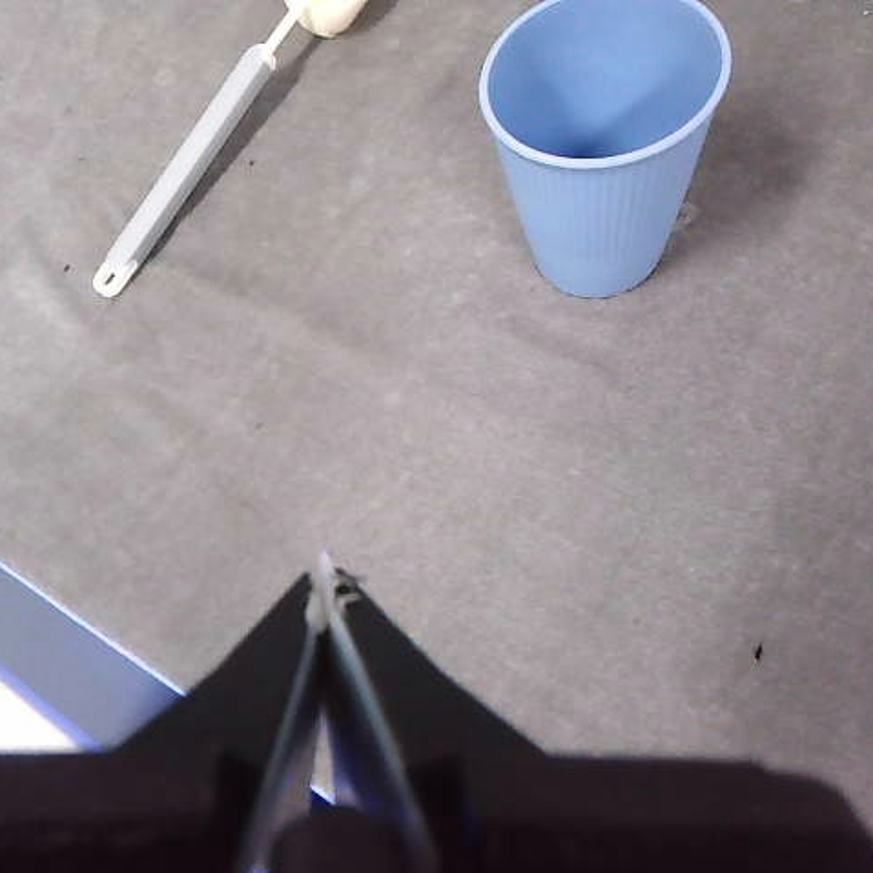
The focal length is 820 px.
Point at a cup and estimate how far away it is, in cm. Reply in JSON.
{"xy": [600, 92], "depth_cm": 32.9}
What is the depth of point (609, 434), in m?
0.350
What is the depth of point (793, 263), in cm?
35.6
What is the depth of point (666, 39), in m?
0.304
